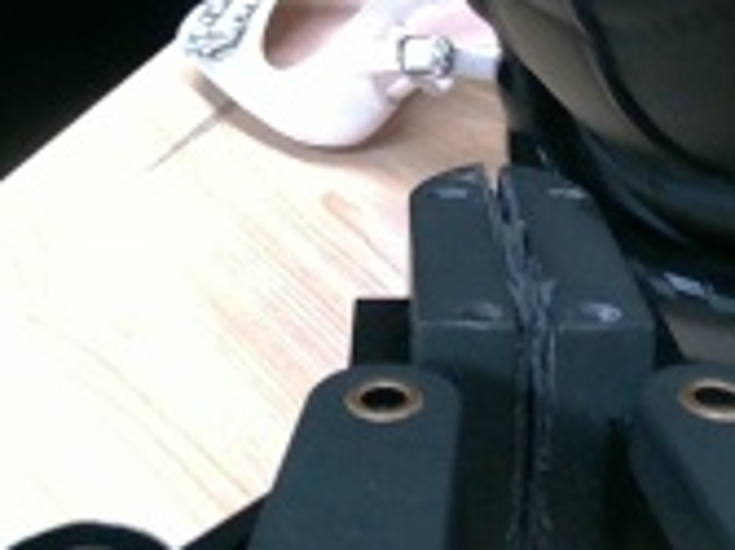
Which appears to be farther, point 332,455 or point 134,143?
point 134,143

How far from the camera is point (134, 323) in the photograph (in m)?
0.384

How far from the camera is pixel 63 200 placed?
449 millimetres

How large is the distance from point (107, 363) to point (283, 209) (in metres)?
0.090

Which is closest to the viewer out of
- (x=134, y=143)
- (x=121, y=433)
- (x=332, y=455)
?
(x=332, y=455)

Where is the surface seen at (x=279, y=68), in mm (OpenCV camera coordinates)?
(-38, -91, 415)

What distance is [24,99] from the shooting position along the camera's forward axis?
25.09 inches

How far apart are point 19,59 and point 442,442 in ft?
2.090

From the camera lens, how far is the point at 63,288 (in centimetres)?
41.1

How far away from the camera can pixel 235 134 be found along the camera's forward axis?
1.406 ft

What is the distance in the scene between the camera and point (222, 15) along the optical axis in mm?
422

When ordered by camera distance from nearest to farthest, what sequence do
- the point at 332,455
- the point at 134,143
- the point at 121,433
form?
the point at 332,455 < the point at 121,433 < the point at 134,143

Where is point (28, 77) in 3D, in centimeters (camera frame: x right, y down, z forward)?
(-22.5, -13.3, 64.1)

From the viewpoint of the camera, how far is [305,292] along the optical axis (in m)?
0.359

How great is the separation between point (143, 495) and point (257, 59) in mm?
177

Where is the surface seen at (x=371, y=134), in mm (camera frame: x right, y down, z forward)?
(2, -57, 379)

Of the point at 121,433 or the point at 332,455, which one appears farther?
the point at 121,433

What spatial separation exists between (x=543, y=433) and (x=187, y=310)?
30.7cm

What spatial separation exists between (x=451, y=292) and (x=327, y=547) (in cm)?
3.2

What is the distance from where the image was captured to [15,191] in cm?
46.6

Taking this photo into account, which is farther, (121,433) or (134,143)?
(134,143)

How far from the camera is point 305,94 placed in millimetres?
376

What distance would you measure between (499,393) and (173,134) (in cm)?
38.5
